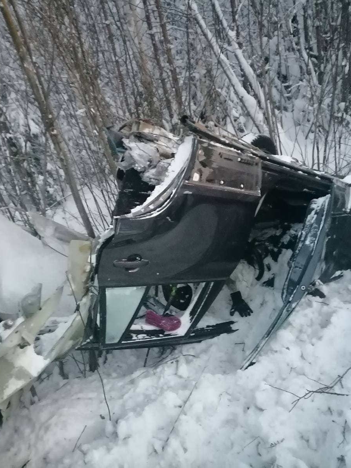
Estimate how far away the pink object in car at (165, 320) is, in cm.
262.5
